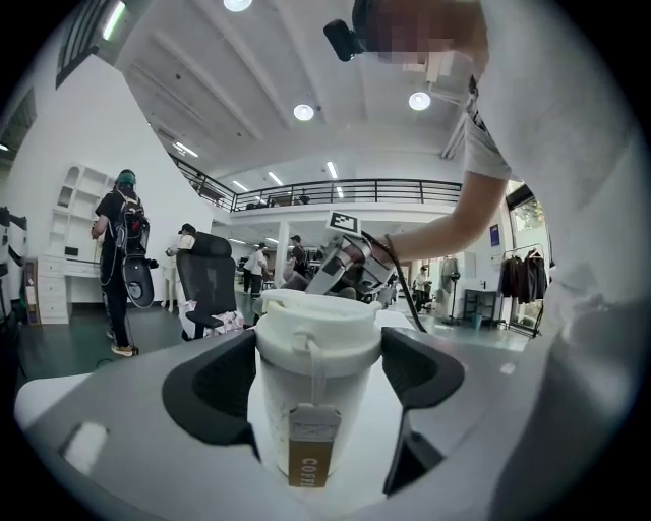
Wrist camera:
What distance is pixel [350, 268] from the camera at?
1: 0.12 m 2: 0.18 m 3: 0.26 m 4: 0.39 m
3
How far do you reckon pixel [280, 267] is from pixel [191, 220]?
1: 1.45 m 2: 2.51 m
2
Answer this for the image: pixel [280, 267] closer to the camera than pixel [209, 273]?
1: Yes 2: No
2
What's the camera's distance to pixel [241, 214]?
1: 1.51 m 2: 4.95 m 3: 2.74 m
2
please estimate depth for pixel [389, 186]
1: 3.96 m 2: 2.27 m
1
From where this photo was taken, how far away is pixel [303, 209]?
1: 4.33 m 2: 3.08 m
1
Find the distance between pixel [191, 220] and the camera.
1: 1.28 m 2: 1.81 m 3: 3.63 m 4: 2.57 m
4
